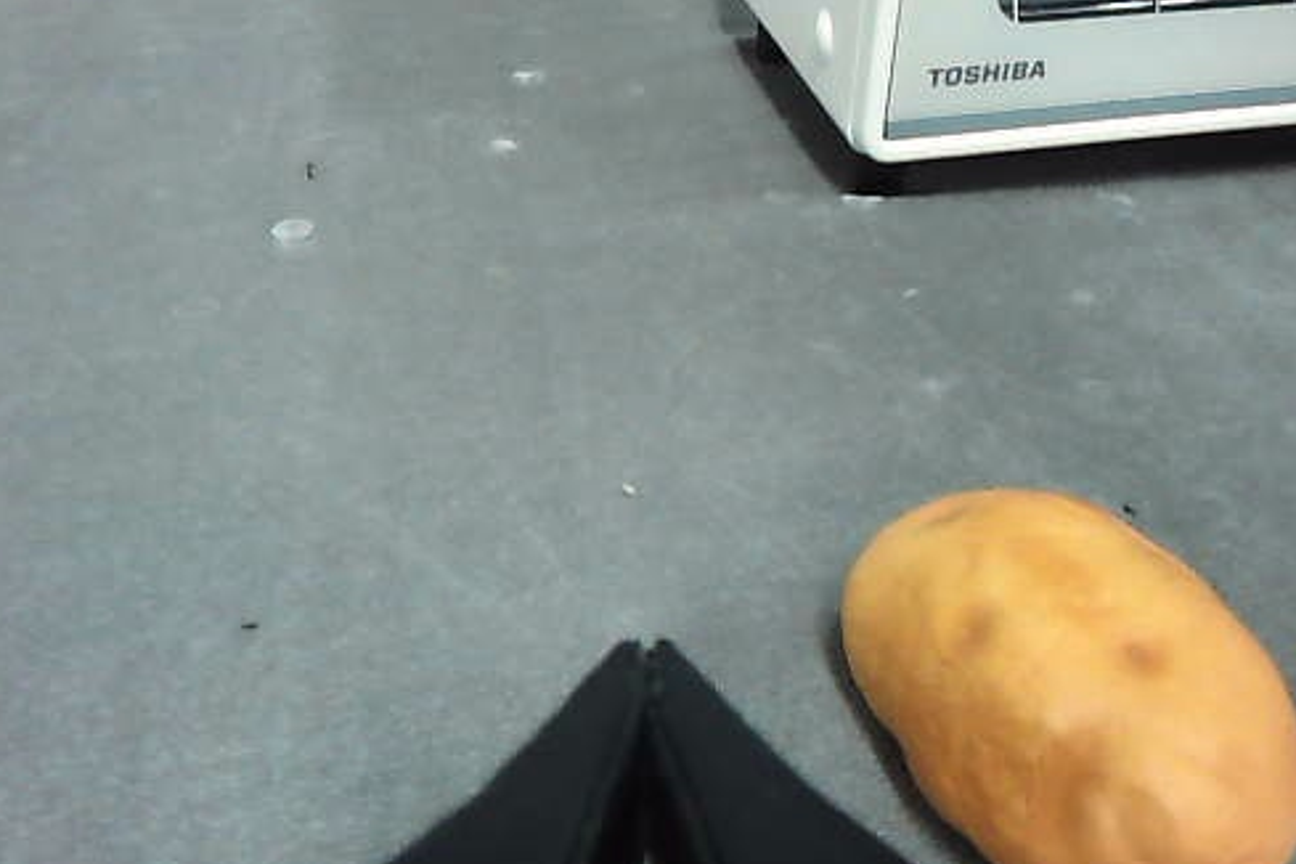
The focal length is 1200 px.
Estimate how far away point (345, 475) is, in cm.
31.9
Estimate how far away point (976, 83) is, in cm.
40.3
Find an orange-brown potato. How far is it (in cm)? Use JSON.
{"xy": [1080, 695], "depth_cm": 19.5}
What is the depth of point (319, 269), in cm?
40.6
